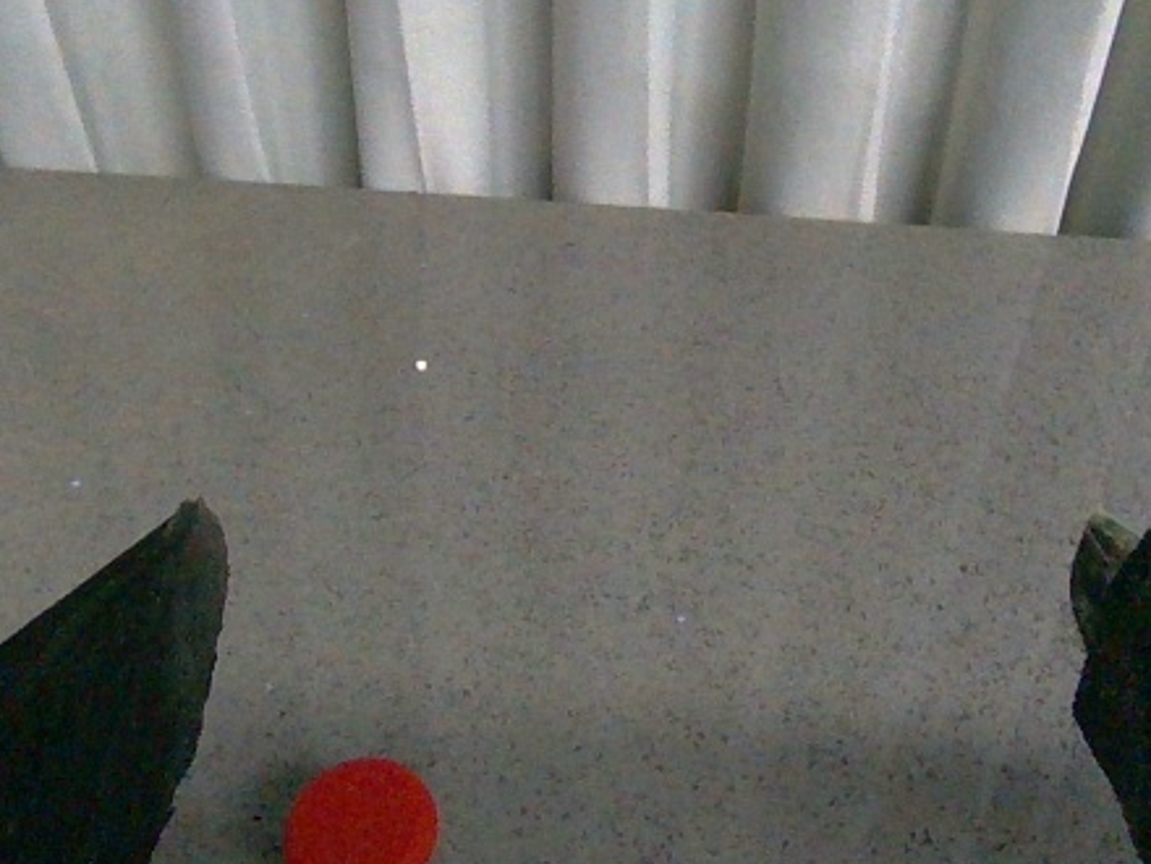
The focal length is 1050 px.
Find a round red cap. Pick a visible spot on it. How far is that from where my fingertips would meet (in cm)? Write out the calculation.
Where the fingertips would meet: at (637, 544), depth ≈ 10.2 cm
Round red cap: at (364, 833), depth ≈ 25.2 cm
Ahead = object depth − fingertip depth = 25.2 − 10.2 = 15.0 cm
Right of the fingertips ≈ -5.3 cm
Down from the fingertips ≈ 10.2 cm
Distance = √(ahead² + right² + down²) = √(15.0² + (-5.3)² + 10.2²) = 18.9 cm
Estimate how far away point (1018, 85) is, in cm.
63.1
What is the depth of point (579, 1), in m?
0.640
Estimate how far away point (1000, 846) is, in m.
0.321
